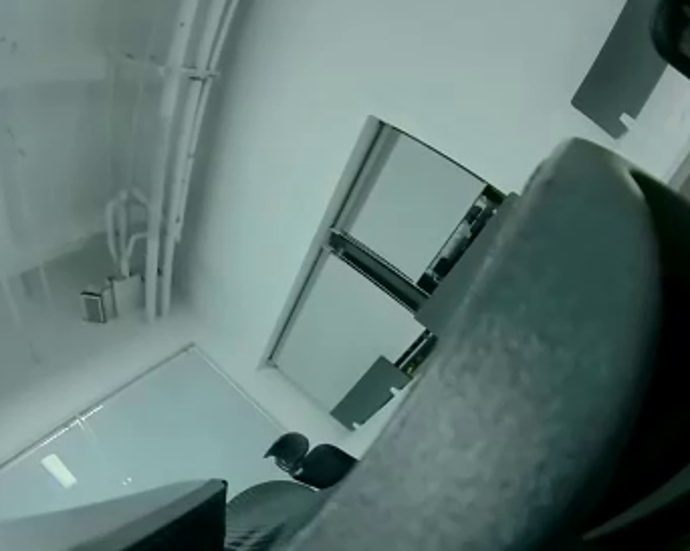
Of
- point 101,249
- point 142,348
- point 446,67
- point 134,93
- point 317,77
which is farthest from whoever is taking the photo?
point 101,249

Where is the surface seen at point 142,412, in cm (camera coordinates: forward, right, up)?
(180.5, -150.4, -99.1)

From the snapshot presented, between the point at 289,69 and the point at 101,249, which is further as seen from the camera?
the point at 101,249

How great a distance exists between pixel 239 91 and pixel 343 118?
0.77 m

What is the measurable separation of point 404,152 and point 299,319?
4.516 ft

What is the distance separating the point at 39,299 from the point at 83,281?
0.46 m

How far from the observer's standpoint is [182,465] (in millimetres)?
1663

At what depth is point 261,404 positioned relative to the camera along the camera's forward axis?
228.9cm

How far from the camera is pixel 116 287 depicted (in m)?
2.15

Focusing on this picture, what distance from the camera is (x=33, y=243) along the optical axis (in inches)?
68.78

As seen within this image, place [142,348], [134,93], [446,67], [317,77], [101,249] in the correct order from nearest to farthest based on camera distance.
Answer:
[446,67], [317,77], [134,93], [142,348], [101,249]

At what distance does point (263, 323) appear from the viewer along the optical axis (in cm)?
234.4

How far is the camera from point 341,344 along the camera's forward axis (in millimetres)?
2203

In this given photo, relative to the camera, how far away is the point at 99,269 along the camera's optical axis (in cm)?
247.1

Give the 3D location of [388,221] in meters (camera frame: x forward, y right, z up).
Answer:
(1.850, 0.257, 0.323)

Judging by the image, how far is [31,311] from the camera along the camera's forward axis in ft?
6.13

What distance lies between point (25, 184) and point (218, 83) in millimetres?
1571

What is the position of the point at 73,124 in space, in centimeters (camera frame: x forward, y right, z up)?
(160.5, -182.6, 118.2)

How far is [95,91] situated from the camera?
5.271ft

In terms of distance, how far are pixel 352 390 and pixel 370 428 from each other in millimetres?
302

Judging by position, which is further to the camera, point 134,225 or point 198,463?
point 134,225

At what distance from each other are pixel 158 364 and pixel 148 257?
89.3 cm

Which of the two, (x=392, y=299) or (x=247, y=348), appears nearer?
(x=392, y=299)
